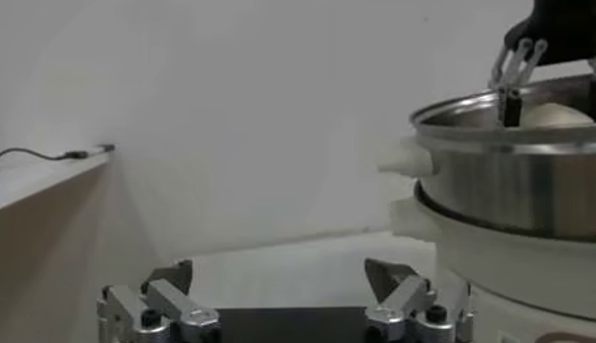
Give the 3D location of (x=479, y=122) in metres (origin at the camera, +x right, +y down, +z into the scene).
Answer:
(0.200, -0.055, 0.502)

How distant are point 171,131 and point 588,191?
608 millimetres

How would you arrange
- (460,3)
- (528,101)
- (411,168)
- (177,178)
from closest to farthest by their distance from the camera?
(411,168)
(528,101)
(460,3)
(177,178)

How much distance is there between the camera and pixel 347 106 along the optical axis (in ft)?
2.342

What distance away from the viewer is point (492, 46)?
68.2cm

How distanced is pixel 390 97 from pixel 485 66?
147 millimetres

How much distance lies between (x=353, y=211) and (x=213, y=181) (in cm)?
24.8

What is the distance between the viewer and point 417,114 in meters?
0.457

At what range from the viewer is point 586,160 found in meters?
0.271

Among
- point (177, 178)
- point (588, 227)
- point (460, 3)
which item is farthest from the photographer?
point (177, 178)

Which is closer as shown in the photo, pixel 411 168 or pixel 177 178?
pixel 411 168

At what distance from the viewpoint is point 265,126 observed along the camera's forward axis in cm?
72.6

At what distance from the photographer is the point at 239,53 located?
0.700m

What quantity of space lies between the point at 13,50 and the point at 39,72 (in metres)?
0.060

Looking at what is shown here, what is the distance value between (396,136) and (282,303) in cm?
33.1

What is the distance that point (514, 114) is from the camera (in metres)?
0.445

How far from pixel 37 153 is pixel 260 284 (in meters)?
0.477

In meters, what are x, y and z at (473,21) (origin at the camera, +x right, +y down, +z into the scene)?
(0.263, -0.225, 0.675)

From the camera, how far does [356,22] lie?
68.3cm

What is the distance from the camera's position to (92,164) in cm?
66.7

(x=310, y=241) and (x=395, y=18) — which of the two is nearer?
(x=395, y=18)

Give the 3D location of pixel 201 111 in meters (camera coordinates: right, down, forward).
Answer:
(-0.165, -0.101, 0.723)

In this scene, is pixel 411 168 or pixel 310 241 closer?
pixel 411 168
